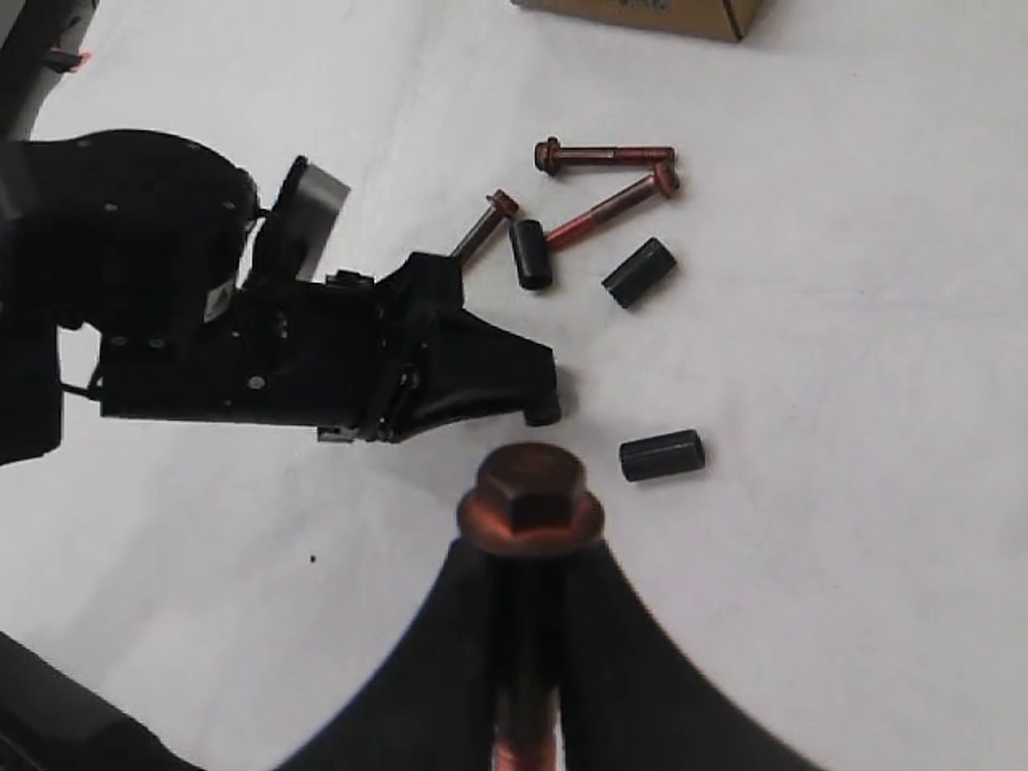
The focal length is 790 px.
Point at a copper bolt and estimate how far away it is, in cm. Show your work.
Position in the image: (665, 183)
Endpoints: (552, 251), (675, 174)
Apparent span = √((675 − 552)² + (251 − 174)²) = 145 px
Physical span ≈ 7.3 cm
Depth = focal length × physical span / apparent span = 790 × 7.3 / 145 = 39.8 cm
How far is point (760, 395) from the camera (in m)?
0.345
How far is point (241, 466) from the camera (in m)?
0.465
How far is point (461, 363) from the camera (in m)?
0.334
